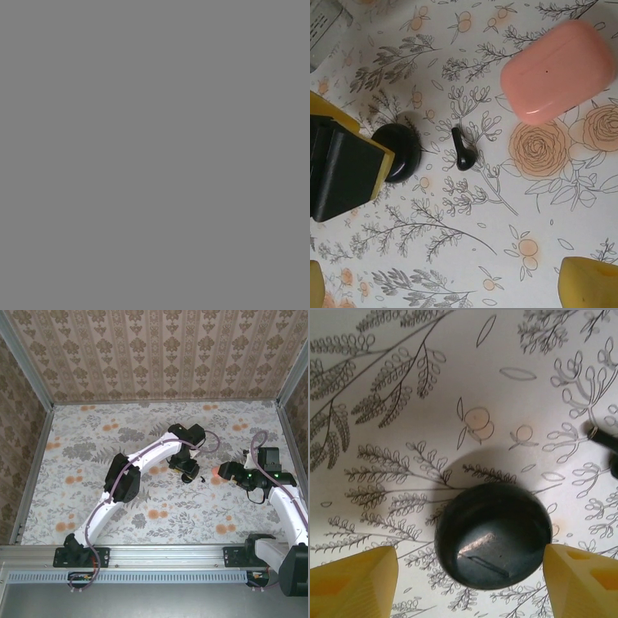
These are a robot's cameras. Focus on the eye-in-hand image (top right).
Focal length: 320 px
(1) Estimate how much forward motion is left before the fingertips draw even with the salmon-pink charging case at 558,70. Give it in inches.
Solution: It's 4.1 inches.
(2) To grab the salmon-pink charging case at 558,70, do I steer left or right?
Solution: Right for the salmon-pink charging case at 558,70.
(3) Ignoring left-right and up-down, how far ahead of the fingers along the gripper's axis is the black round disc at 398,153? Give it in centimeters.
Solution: 15.4 centimeters in the pointing direction.
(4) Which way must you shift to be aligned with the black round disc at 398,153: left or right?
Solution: My answer: left.
